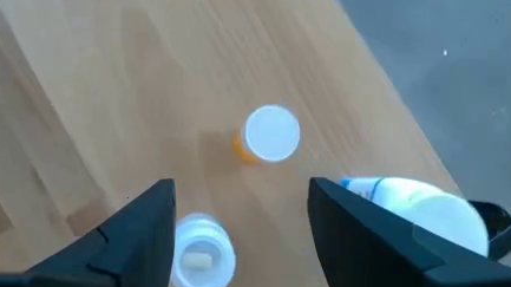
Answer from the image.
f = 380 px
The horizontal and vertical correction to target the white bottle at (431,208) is 7.9 centimeters right and 2.9 centimeters down.
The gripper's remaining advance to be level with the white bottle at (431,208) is 3.8 centimeters.
